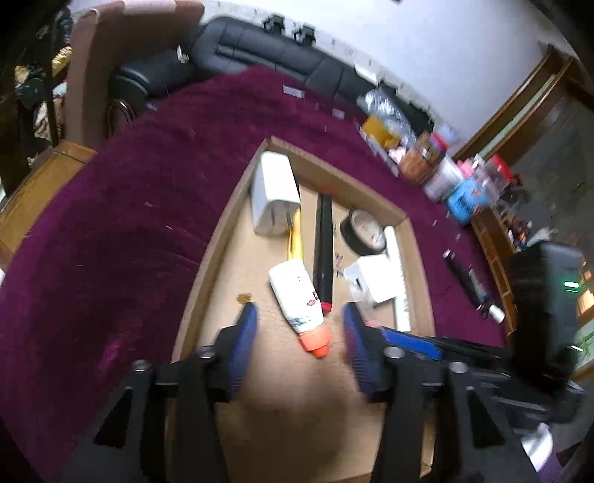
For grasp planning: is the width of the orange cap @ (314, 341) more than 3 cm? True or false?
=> false
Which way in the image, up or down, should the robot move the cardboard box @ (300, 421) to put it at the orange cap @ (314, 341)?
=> up
